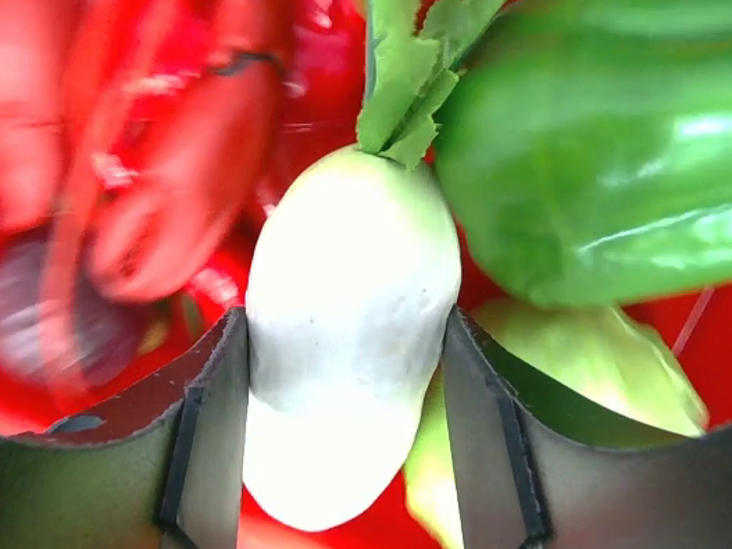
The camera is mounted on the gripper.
From the image, the width of the white radish at pixel (353,291) is estimated at 1.9 inches.
